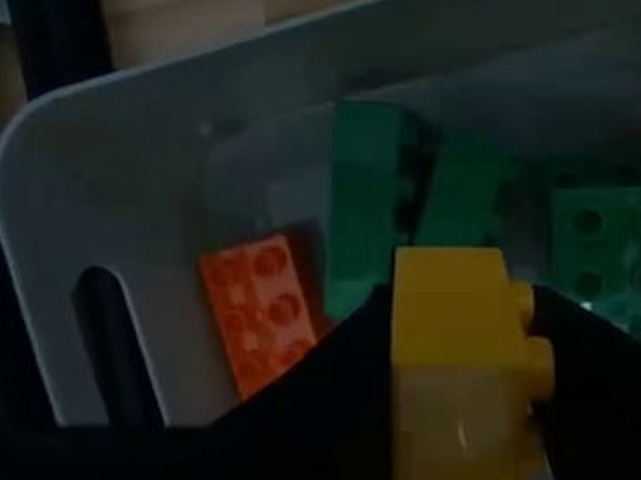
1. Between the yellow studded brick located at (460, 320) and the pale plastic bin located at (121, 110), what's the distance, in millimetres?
About 102 millimetres.
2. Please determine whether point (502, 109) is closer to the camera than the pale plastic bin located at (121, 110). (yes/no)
no
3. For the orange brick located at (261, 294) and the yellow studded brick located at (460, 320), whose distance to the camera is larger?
The orange brick is more distant.
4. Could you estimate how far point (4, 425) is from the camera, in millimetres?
That's 229 millimetres.
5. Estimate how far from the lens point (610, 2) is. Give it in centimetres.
The camera is 14 centimetres from point (610, 2).
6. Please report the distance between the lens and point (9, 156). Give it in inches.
Its depth is about 5 inches.
